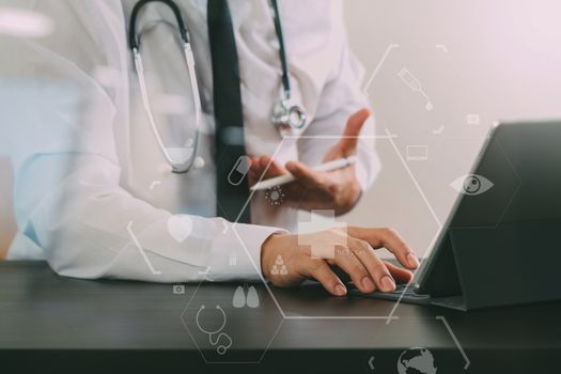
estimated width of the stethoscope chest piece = 0.05 m.
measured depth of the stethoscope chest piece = 1.22 m.
